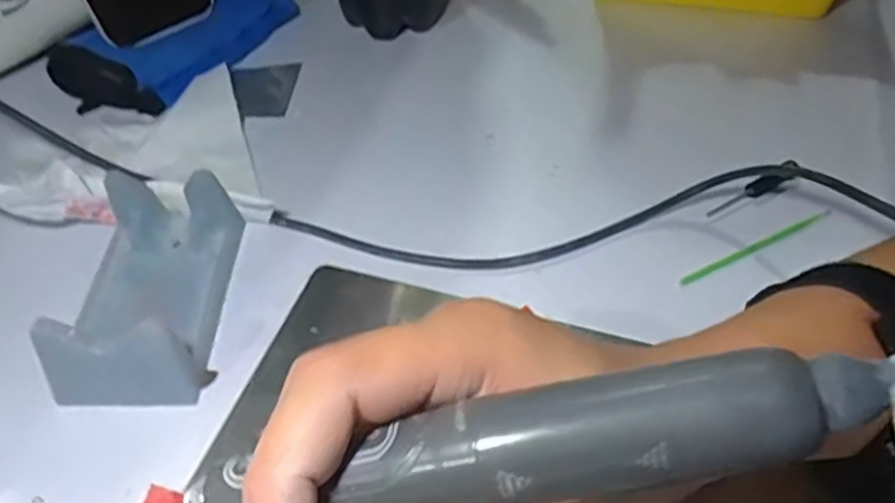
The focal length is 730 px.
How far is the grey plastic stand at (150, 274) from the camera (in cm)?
32.4
